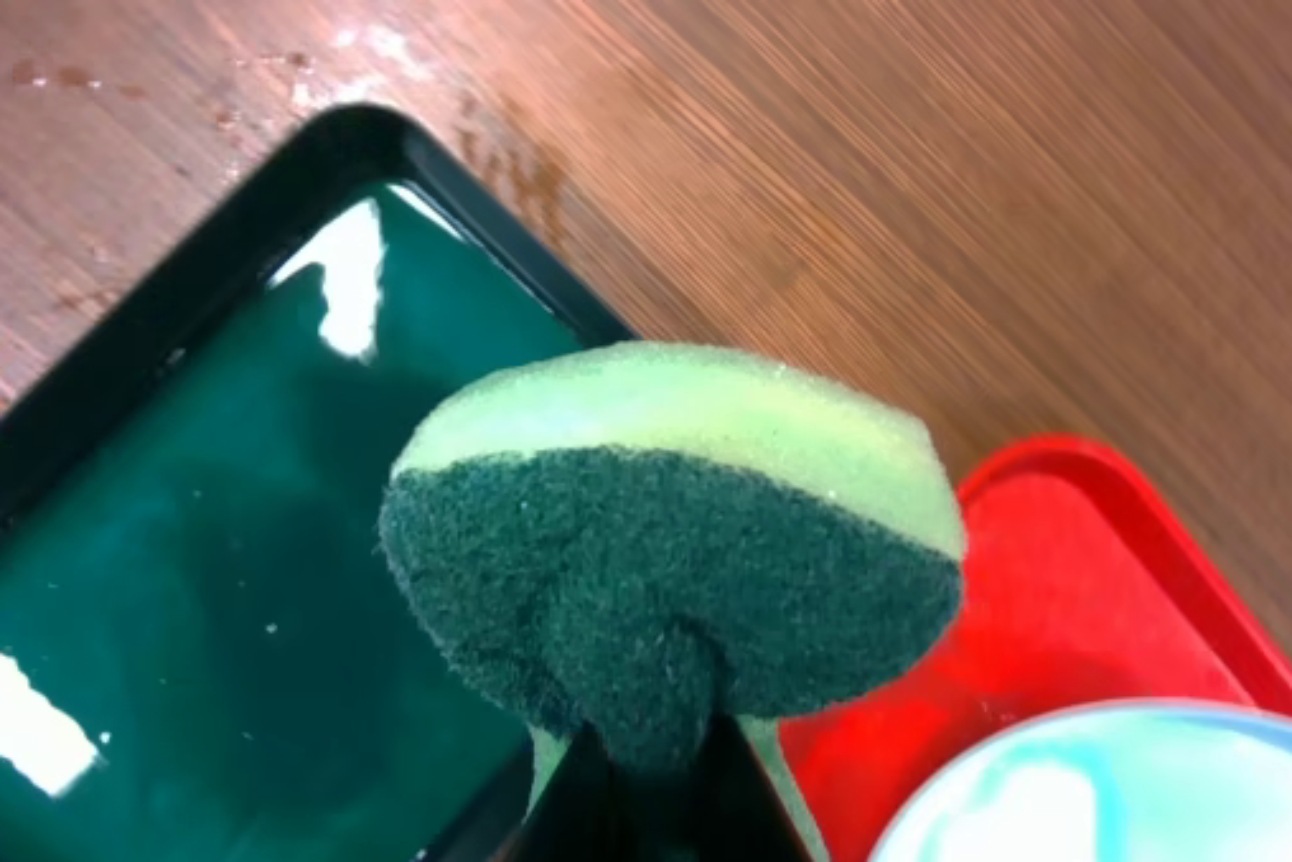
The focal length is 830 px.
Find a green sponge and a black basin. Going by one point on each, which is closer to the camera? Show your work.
Green sponge: at (677, 545), depth ≈ 8.0 cm
Black basin: at (130, 586), depth ≈ 26.4 cm
Comparison: 8.0 < 26.4
Closer: green sponge
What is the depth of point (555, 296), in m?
0.283
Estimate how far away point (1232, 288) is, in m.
0.336
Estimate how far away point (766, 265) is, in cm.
30.4
